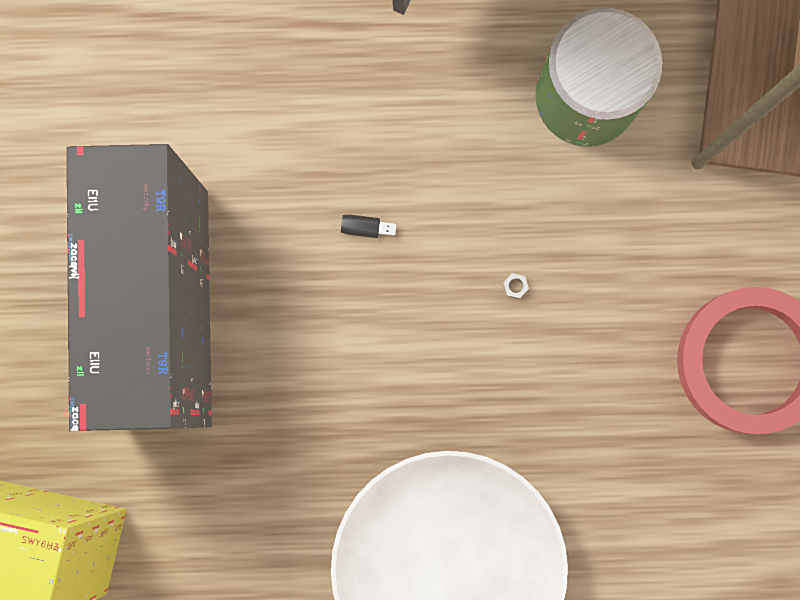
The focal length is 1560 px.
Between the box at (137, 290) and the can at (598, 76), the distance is 330 millimetres.
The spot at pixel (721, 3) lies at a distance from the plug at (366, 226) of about 301 millimetres.
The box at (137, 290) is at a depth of 916 millimetres.
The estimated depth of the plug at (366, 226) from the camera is 1104 millimetres.
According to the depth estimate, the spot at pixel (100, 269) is 917 millimetres from the camera.
